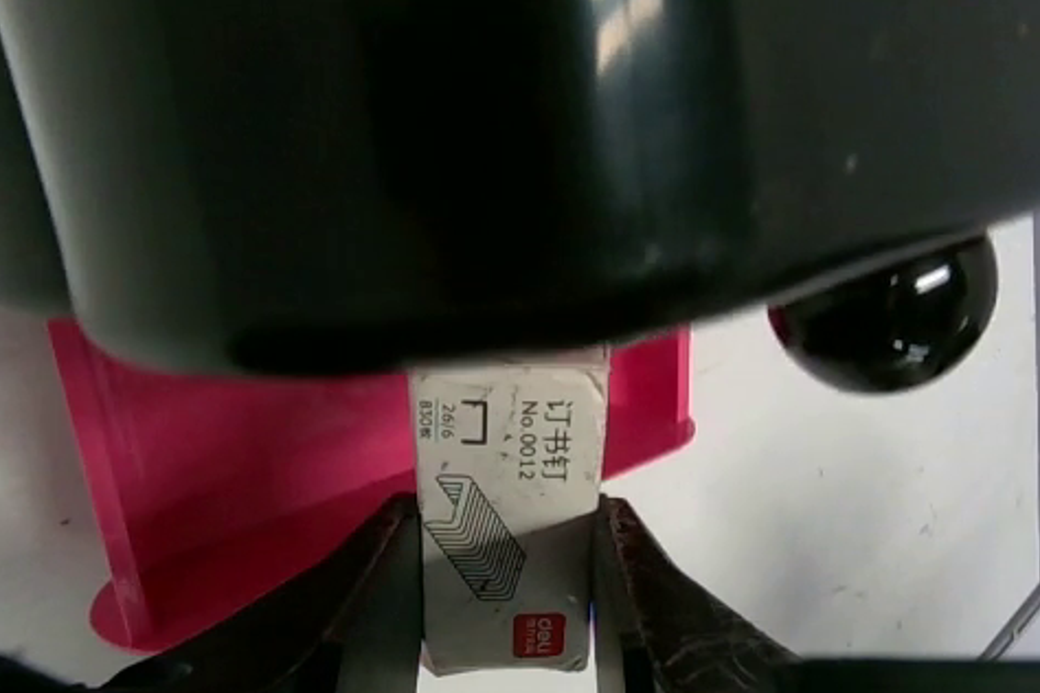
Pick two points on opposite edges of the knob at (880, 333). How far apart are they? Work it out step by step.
Actual span ≈ 2.8 cm
Endpoints: (799, 362), (994, 294)
Span in pixels = √((994 − 799)² + (362 − 294)²) = 207 px
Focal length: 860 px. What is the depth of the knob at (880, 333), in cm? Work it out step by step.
Depth = focal length × actual span / span in pixels = 860 × 2.8 / 207 = 11.6 cm
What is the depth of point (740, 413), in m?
0.355
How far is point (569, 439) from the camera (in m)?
0.129
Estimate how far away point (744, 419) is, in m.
0.357
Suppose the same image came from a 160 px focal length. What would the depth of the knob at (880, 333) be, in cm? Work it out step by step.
Depth = focal length × actual span / span in pixels = 160 × 2.8 / 207 = 2.2 cm
